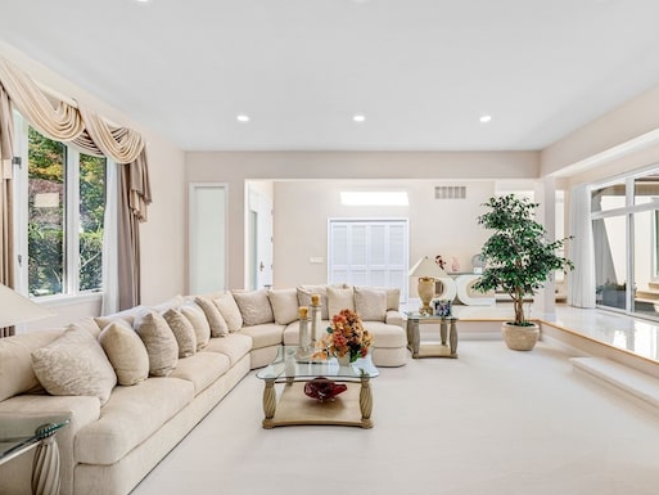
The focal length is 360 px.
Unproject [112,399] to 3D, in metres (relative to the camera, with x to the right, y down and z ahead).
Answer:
(-1.28, 0.90, 2.26)

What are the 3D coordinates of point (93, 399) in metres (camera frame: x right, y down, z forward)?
(-1.29, 0.83, 2.09)

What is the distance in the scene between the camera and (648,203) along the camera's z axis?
5591mm

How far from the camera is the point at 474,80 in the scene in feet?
11.1

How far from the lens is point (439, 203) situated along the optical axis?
8.50 metres

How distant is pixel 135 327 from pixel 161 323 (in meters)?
0.19

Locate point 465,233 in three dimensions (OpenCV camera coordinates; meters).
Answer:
(3.26, -0.34, 8.40)

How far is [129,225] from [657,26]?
5.21m

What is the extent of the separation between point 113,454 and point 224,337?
2.02 meters

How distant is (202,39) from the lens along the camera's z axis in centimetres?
292

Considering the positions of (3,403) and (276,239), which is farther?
(276,239)

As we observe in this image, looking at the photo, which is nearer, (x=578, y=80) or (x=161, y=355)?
(x=161, y=355)

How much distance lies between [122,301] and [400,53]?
387 centimetres

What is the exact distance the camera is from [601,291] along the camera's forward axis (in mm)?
6726

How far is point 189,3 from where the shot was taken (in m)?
2.51

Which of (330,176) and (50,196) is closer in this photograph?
(50,196)

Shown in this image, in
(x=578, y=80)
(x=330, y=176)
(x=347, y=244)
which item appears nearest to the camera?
(x=578, y=80)

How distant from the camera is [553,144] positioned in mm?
5319

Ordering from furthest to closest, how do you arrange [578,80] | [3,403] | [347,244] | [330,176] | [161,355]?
[347,244], [330,176], [578,80], [161,355], [3,403]

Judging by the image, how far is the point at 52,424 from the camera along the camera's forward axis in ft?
5.85

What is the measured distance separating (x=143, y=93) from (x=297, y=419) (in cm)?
356

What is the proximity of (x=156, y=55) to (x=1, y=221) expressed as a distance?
1740 mm

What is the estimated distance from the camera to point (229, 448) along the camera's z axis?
2.44 metres
